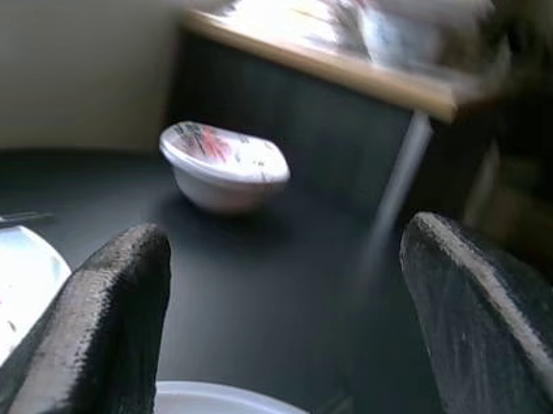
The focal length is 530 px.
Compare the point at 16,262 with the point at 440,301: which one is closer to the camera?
The point at 440,301.
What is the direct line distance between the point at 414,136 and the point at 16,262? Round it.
47 cm.
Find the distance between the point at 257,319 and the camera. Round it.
39 cm.
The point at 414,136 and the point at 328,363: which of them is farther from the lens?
The point at 414,136.
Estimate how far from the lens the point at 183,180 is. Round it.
54 cm.
